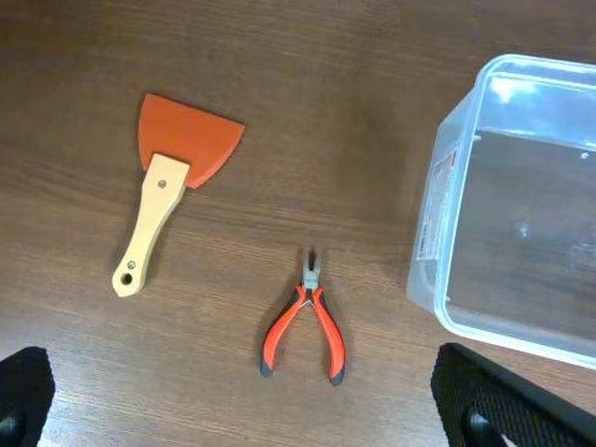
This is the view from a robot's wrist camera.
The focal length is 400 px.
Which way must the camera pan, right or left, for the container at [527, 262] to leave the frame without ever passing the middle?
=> Left
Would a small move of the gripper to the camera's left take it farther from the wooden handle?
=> No
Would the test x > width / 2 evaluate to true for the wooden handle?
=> No
